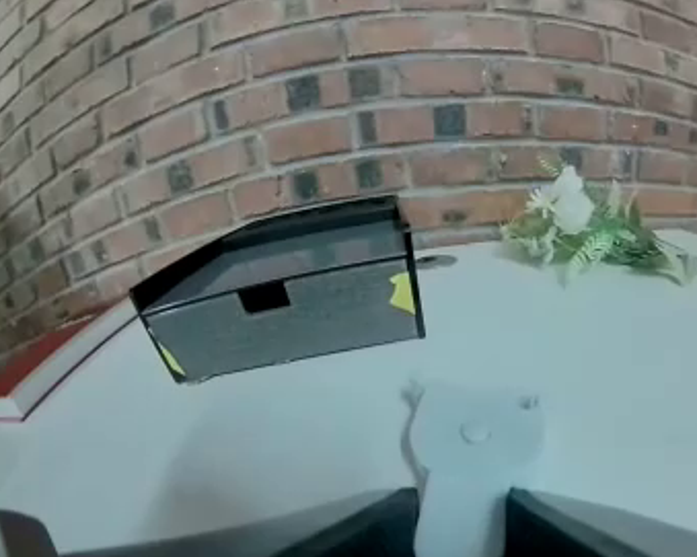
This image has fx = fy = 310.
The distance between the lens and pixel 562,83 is 33.6 cm.
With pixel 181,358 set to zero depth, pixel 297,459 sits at -9.2 cm.
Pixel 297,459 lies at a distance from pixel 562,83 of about 51.3 cm.
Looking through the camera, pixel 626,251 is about 24.0 cm away.
